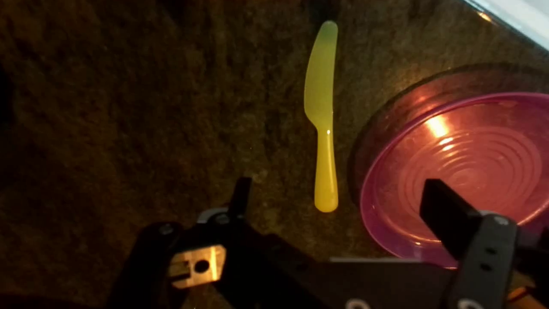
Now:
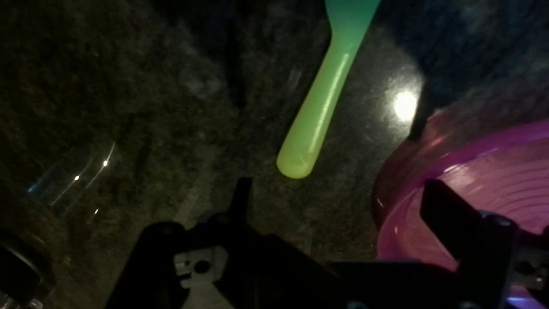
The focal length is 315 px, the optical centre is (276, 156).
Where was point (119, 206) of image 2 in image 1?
hidden
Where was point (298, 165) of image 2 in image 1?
[329, 202]
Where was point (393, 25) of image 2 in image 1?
[345, 113]
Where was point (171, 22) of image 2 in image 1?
[233, 149]
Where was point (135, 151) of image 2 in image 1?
hidden
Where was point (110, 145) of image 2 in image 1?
hidden
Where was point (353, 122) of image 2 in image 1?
[349, 166]
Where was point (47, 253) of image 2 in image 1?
out of view
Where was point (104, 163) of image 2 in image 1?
hidden
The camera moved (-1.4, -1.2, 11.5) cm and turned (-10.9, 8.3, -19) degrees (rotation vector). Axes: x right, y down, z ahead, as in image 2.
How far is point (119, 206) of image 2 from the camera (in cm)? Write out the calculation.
In image 1: hidden, so can't triangulate
Estimated depth: about 27.6 cm
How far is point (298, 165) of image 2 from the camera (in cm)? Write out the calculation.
In image 1: (329, 202)
Lens distortion: small
Without the rotation = (329, 202) rotated by (10.9, -8.3, 19) degrees = (276, 149)
Parallax in x = 276 - 298 = -22 px
Pixels from centre = 276 - 276 = 0 px
Depth = (focal length * move right - pixels from centre * move ahead) / parallax = (315 * (-1.4) - 0 * 11.5) / (-22) = (-441 - 0) / (-22) = -441 / (-22) = 20.0 cm
